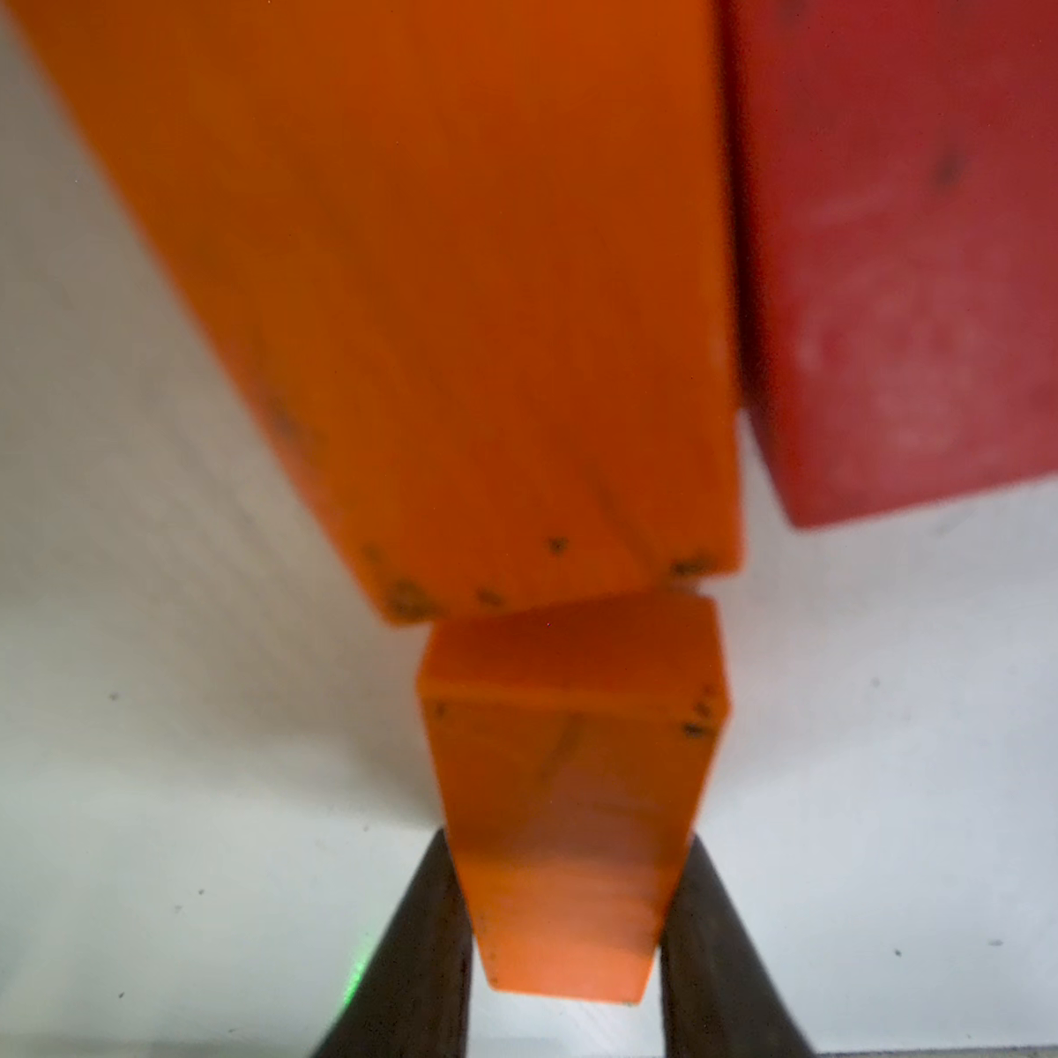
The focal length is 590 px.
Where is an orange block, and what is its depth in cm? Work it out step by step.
Pixel: (561, 850)
Opposite edges: (447, 825), (701, 789)
Size in the image = √((701 - 447)² + (825 - 789)²) = 257 px
Real size ≈ 2.9 cm
Distance = focal length × real size / size in the image = 590 × 2.9 / 257 = 6.7 cm
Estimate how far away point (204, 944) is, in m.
0.140
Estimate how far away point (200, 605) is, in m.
0.066
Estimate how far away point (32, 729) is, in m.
0.083
